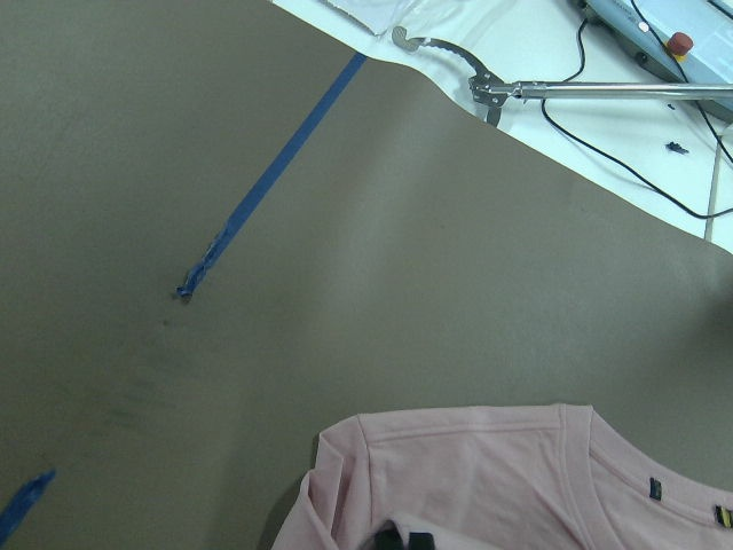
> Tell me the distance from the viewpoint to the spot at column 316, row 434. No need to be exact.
12 inches
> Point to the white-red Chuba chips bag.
I don't see the white-red Chuba chips bag anywhere in the frame.
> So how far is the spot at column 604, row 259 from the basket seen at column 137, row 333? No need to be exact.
I can't tell, because I don't see any basket.
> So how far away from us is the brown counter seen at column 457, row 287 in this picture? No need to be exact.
14 inches
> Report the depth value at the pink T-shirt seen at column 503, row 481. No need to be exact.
12 inches
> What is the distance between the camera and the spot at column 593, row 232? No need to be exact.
16 inches
